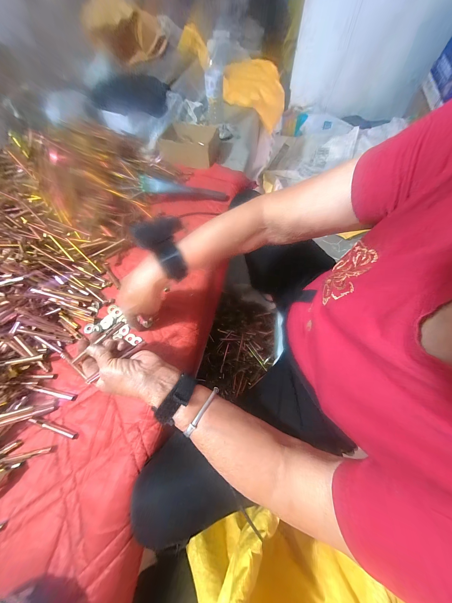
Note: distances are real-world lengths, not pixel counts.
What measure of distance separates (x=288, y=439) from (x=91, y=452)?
12.18 inches

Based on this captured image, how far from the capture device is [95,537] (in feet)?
0.85

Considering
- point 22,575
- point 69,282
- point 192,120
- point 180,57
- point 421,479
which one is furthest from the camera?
point 180,57

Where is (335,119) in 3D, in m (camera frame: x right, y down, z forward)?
(0.716, -1.186, 1.266)

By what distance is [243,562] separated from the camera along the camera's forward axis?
0.26 m

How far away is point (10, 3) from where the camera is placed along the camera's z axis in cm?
71.6

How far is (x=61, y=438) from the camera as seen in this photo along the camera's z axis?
1.045 ft

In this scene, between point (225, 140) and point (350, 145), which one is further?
point (350, 145)

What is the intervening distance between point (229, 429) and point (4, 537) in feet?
1.16

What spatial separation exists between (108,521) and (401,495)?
1.145 feet

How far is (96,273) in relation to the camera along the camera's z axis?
465 millimetres

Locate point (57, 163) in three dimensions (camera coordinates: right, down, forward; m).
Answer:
(-0.471, -0.385, 0.542)

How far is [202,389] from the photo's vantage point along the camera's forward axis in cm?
27.5

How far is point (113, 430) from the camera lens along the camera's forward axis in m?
0.32

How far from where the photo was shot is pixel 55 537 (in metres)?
0.26

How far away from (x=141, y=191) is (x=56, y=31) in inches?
38.63

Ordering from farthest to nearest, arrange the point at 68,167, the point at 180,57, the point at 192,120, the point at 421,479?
the point at 180,57, the point at 192,120, the point at 68,167, the point at 421,479

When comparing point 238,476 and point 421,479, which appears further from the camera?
point 238,476

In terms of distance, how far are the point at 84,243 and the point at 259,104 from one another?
1.07 m

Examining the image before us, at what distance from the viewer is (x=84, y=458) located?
1.005 ft

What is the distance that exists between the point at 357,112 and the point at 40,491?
2196mm

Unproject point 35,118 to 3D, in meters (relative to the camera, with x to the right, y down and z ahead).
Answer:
(-0.788, -0.759, 0.803)

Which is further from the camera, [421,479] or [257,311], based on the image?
[257,311]
